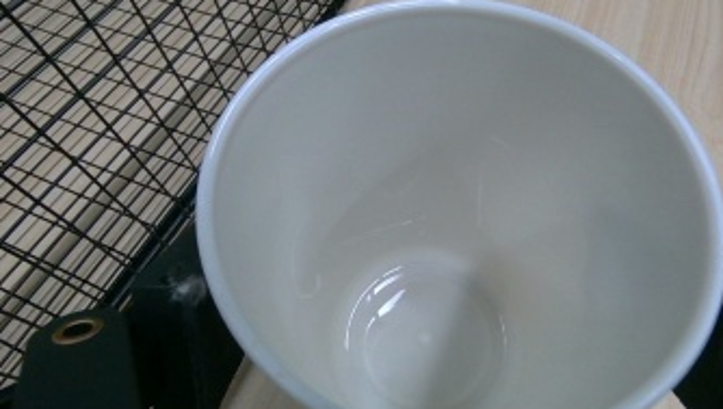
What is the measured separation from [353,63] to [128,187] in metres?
0.148

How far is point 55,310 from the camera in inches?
6.58

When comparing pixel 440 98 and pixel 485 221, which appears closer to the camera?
pixel 440 98

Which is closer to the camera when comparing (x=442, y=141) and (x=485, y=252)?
(x=442, y=141)

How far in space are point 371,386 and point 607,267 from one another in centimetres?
6.0

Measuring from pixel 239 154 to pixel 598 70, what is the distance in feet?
0.169

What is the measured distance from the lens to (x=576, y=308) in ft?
0.262

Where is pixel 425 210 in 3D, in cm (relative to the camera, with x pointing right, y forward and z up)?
(1.6, 11.3, -0.2)

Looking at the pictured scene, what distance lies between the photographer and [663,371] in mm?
48

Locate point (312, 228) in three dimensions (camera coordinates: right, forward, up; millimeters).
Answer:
(-9, 92, -5)

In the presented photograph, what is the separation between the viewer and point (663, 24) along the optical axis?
0.215 m

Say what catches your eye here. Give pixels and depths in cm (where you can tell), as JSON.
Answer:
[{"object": "basket", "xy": [63, 94]}, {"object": "cup", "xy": [453, 223], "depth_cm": 11.4}]

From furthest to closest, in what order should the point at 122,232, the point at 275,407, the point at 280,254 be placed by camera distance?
the point at 122,232 → the point at 275,407 → the point at 280,254

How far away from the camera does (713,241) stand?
5.1 cm

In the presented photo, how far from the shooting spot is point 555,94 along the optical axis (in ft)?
0.236

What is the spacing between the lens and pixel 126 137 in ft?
0.669

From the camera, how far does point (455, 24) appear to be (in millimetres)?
71

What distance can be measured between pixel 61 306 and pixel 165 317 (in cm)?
12.7
